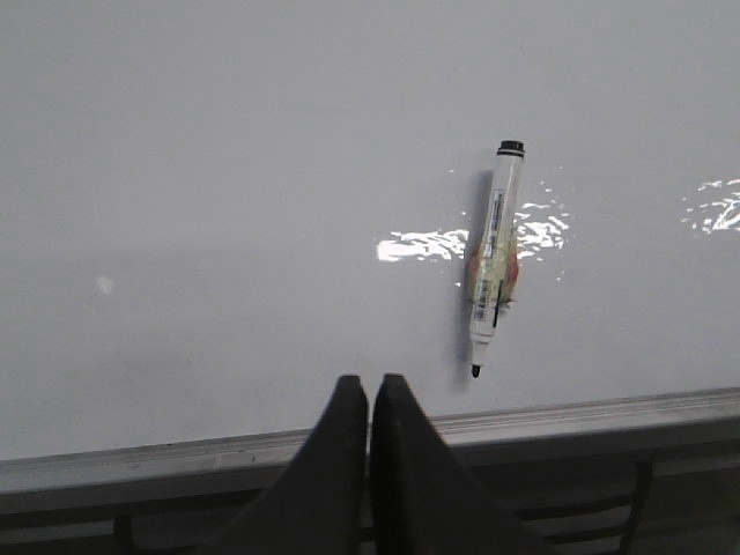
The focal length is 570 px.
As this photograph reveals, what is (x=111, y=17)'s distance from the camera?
0.328 m

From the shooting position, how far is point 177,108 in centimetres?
33.0

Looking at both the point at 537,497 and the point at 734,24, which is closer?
the point at 734,24

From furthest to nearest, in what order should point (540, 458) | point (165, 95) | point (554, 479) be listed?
point (554, 479), point (540, 458), point (165, 95)

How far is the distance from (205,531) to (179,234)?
0.231 meters

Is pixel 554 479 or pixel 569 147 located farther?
pixel 554 479

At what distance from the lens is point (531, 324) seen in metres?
0.344

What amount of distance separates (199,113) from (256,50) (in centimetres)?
4.9

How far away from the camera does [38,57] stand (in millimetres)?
325

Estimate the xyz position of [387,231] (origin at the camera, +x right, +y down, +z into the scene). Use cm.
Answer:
(1.0, -1.3, 33.8)

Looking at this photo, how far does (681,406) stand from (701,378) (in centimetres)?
2.1

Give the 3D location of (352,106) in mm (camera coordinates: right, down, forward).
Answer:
(-11, -87, 337)

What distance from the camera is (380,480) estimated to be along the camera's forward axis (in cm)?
9.3

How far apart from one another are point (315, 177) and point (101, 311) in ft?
0.473

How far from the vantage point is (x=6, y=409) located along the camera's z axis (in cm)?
32.5

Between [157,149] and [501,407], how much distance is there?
0.827 ft

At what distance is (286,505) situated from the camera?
0.228 ft

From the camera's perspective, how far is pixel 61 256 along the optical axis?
1.070ft

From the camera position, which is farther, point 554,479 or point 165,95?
point 554,479

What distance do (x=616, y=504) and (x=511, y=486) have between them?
93 millimetres

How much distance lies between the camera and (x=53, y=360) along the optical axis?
0.326 m

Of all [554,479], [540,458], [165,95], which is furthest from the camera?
[554,479]

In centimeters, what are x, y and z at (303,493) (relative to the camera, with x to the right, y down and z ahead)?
(-0.8, 3.0, 7.2)
